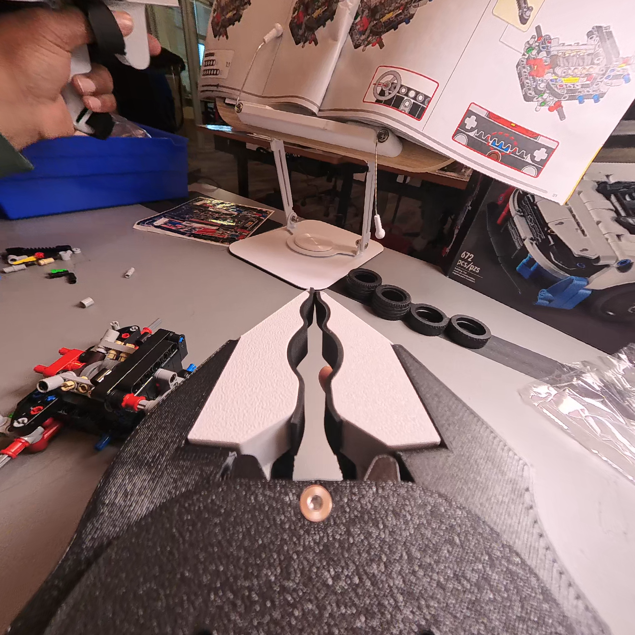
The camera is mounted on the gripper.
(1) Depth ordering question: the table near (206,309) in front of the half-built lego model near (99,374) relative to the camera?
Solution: No
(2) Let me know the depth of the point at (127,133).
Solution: 45.3 cm
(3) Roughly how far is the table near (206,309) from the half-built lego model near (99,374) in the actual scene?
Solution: 13.7 cm
